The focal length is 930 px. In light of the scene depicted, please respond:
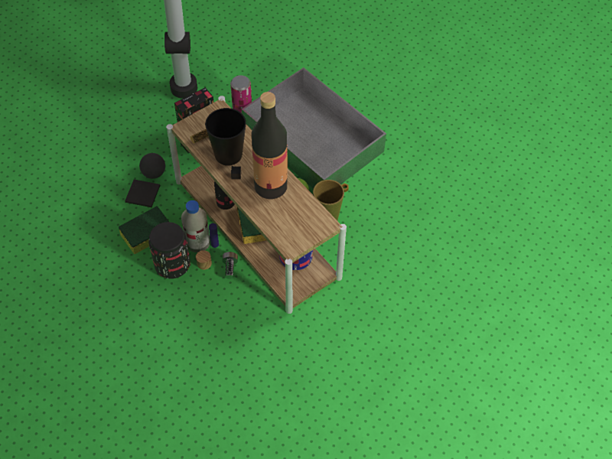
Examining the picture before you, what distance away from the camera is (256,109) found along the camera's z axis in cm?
249.9

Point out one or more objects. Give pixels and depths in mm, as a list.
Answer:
- cylinder (203,259): 2247 mm
- bin (320,130): 2512 mm

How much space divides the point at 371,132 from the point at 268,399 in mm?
785

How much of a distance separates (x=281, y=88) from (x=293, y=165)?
0.243 meters

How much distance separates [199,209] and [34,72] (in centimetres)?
77.4

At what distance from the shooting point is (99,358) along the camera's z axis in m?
2.133

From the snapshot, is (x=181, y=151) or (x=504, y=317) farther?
(x=181, y=151)

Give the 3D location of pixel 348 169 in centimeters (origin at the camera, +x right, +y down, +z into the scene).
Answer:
(10.9, -15.4, 239.0)

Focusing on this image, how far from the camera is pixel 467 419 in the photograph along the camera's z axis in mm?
2060

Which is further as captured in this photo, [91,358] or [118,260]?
[118,260]

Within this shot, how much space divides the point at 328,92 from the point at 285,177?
0.506 metres

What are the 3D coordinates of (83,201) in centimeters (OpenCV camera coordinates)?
(-56.8, -7.1, 237.7)

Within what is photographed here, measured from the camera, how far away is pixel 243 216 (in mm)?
2293

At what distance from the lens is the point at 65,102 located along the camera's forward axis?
2.560m

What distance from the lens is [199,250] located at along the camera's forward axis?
228.8 cm

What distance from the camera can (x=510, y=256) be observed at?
229.8 centimetres

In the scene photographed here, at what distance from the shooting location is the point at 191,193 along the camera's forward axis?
2.376 metres
